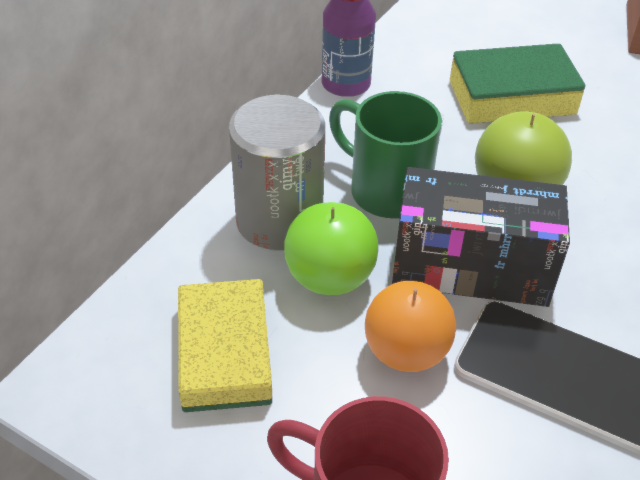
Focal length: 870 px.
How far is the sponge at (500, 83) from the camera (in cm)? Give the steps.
Physical size: about 12.2 cm
Edge pixels: (453, 87), (581, 78)
Apparent size = sqrt((581 - 453)^2 + (87 - 78)^2) = 128 px
Depth = focal length * physical size / apparent size = 870 * 12.2 / 128 = 82.9 cm
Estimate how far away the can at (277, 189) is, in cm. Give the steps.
Physical size: about 12.6 cm
Edge pixels: (277, 95), (277, 250)
Apparent size = 250 - 95 = 155 px
Depth = focal length * physical size / apparent size = 870 * 12.6 / 155 = 70.7 cm
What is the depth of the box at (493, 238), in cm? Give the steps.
Physical size: about 12.4 cm
Edge pixels: (399, 227), (568, 247)
Apparent size = sqrt((568 - 399)^2 + (247 - 227)^2) = 170 px
Depth = focal length * physical size / apparent size = 870 * 12.4 / 170 = 63.5 cm
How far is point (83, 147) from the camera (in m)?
0.972
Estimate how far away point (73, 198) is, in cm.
99.3
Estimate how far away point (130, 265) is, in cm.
71.0
